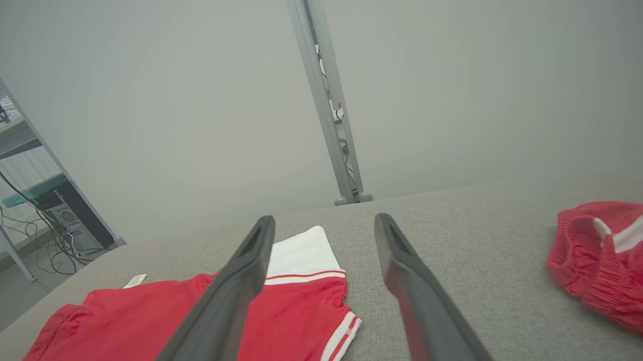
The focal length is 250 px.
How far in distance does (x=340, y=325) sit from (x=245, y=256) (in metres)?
0.17

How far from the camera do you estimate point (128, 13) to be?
573 millimetres

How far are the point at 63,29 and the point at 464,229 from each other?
3.349ft

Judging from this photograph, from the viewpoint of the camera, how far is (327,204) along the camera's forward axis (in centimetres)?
73.8

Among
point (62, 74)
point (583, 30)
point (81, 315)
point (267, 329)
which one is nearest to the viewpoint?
point (267, 329)

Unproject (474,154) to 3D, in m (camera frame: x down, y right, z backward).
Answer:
(-0.059, 0.379, -0.597)

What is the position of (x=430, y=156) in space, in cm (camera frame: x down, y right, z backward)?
(-5.8, 28.0, -62.2)

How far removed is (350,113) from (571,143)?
513 millimetres

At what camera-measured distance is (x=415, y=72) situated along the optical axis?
0.55 m

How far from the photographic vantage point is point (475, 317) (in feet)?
0.64

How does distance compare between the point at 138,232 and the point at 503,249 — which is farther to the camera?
the point at 138,232

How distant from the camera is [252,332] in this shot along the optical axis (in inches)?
9.22

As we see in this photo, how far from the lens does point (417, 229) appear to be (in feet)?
1.01

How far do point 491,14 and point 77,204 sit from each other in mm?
1631

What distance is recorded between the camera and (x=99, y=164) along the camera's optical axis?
79.9cm

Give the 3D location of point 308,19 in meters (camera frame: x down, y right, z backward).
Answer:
(-0.367, -0.026, -0.558)

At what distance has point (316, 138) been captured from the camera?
0.65m

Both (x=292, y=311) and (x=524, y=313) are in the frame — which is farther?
(x=292, y=311)

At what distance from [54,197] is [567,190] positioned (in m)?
1.65

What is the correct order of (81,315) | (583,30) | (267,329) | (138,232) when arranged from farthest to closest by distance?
(138,232) → (583,30) → (81,315) → (267,329)

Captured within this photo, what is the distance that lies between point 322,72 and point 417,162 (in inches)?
13.01

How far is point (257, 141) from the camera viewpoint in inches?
26.83

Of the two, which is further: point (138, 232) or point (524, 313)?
point (138, 232)
